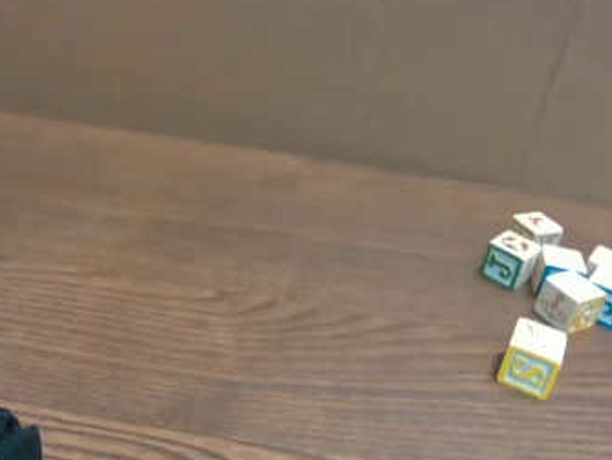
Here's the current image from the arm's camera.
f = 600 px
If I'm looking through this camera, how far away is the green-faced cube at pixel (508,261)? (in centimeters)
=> 43.7 centimeters
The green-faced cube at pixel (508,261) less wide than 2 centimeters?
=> no
